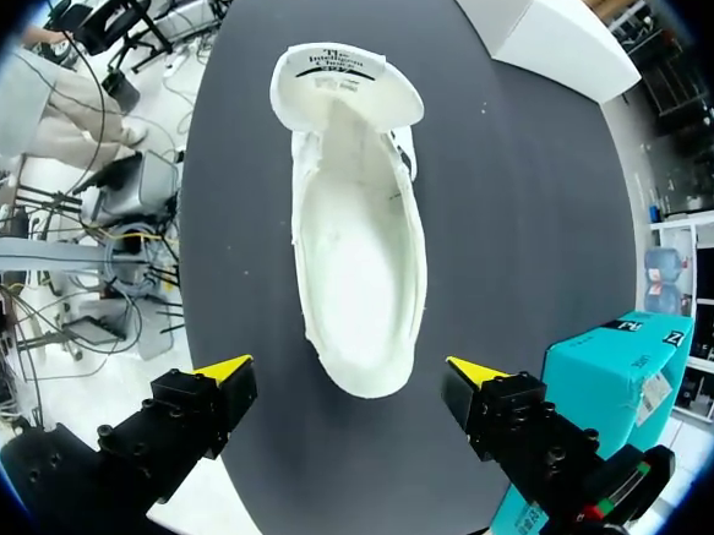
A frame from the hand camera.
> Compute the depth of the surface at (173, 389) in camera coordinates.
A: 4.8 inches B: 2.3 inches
B: 2.3 inches
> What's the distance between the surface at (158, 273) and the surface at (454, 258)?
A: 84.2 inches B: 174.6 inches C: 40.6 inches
C: 40.6 inches
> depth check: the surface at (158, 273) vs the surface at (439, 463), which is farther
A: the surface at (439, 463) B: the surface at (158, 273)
B: the surface at (158, 273)
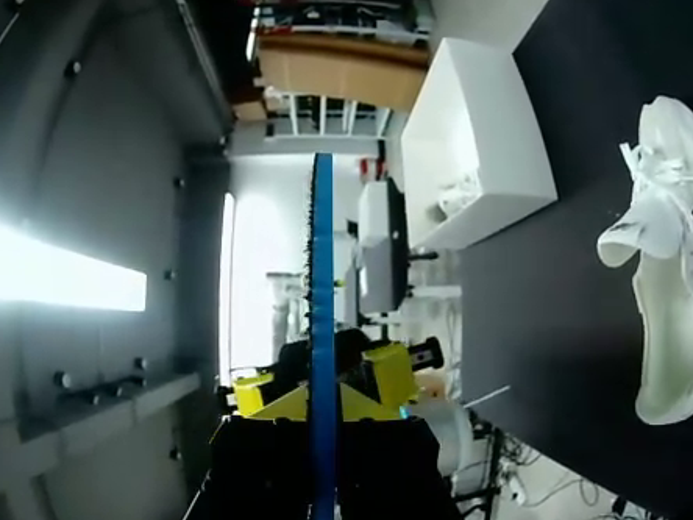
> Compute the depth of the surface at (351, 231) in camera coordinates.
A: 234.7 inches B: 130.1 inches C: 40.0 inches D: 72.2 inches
B: 130.1 inches
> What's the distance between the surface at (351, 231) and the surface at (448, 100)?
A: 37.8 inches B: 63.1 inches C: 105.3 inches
C: 105.3 inches
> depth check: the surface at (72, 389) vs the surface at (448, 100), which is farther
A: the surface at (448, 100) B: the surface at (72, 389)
B: the surface at (72, 389)
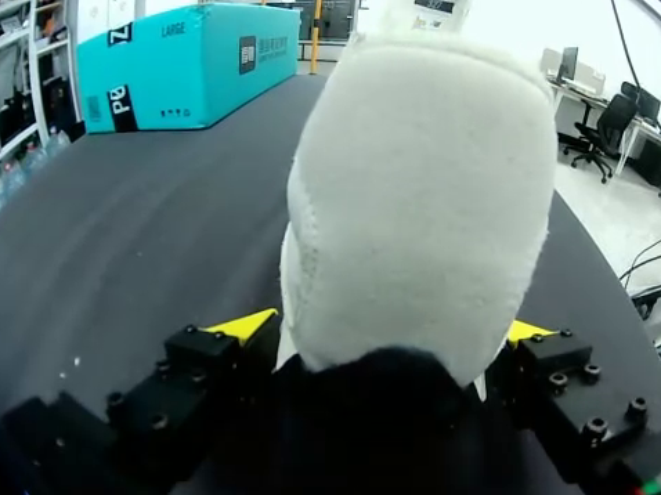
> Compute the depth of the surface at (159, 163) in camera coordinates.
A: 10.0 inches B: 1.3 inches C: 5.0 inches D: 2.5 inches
A: 10.0 inches
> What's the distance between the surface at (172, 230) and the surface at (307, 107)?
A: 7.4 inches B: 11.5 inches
B: 11.5 inches
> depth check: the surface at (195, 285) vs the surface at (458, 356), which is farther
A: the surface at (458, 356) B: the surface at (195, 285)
B: the surface at (195, 285)
